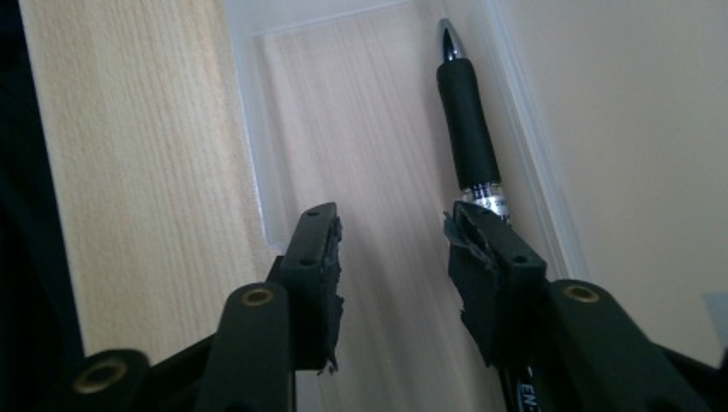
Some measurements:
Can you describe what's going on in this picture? A black two-fingered gripper is open over a clear plastic container resting on a light wood-grain surface. A pen lies along the right side of the container, partly hidden behind one of the gripper's fingers. Something dark is visible along the left edge of the view.
The case at <249, 136> and the black pen at <467, 129>: distance, in meters? Digits only. 0.068
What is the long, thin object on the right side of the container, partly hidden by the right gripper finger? It is a pen with a black rubber grip and a silver tip.
I'd like the distance from the camera to the surface at <546, 366>. I need it in meters. Digits only. 0.065
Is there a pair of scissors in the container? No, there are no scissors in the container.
how far away is the case at <249, 136> from the camera in this shot
I need it in meters. Digits only. 0.119
What depth would a depth sensor at the camera report for the black pen at <467, 129>, in meters? Digits only. 0.110
